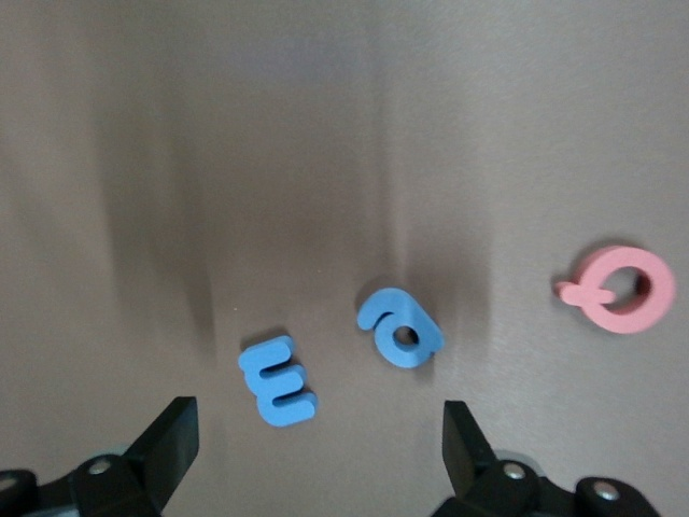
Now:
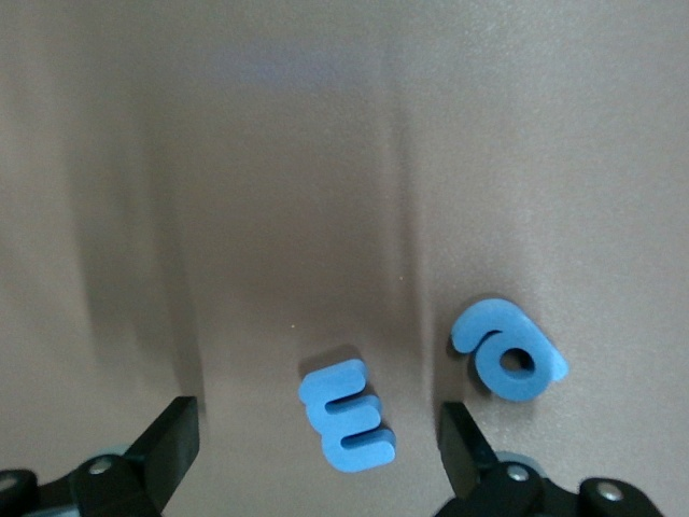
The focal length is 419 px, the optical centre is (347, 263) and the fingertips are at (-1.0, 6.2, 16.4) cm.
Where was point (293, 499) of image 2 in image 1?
[236, 449]
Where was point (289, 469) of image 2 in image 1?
[232, 424]
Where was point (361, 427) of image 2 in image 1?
[288, 390]
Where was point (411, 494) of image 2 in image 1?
[331, 445]
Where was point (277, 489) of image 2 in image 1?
[225, 437]
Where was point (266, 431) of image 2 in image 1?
[214, 394]
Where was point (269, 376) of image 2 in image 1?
[217, 349]
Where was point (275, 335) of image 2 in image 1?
[222, 316]
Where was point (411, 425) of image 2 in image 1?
[330, 388]
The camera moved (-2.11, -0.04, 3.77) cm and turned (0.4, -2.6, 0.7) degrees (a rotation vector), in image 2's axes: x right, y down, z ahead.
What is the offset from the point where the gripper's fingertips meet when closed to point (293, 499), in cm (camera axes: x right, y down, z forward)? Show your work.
Same point in image 1: (236, 449)
Lens distortion: small
With the camera's turn undone = (236, 449) rotated by (-0.4, 2.6, -0.7) degrees = (258, 452)
Disparity in y = 452 - 499 = -47 px
Pixels from centre = 452 - 263 = 189 px
Depth = (focal length * move down - pixels from centre * move ahead) / disparity = (419 * (-0.04) - 189 * 3.77) / (-47) = (-16.76 - 712.53) / (-47) = -729.29 / (-47) = 15.5 cm
Right of the camera = (x - centre x) * depth / focal length = (293 - 347) * 15.5 / 419 = -2.0 cm
Down from the camera = (y - centre y) * depth / focal length = (499 - 263) * 15.5 / 419 = 8.7 cm
Offset = (right, down, depth) - fingertips = (-2.0, 8.7, 15.5) - (-1.0, 6.2, 16.4) = (-1.0, 2.5, -0.9) cm
Between the fingers? no
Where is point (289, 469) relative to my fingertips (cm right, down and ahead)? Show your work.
Same point in image 1: (232, 424)
Lens distortion: small
With the camera's turn undone = (232, 424) rotated by (-0.4, 2.6, -0.7) degrees = (254, 427)
Disparity in y = 427 - 469 = -42 px
Pixels from centre = 427 - 263 = 164 px
Depth = (focal length * move down - pixels from centre * move ahead) / disparity = (419 * (-0.04) - 164 * 3.77) / (-42) = (-16.76 - 618.28) / (-42) = -635.04 / (-42) = 15.1 cm
Right of the camera = (x - centre x) * depth / focal length = (289 - 347) * 15.1 / 419 = -2.1 cm
Down from the camera = (y - centre y) * depth / focal length = (469 - 263) * 15.1 / 419 = 7.4 cm
Offset = (right, down, depth) - fingertips = (-2.1, 7.4, 15.1) - (-1.0, 6.2, 16.4) = (-1.1, 1.2, -1.3) cm
Between the fingers? maybe
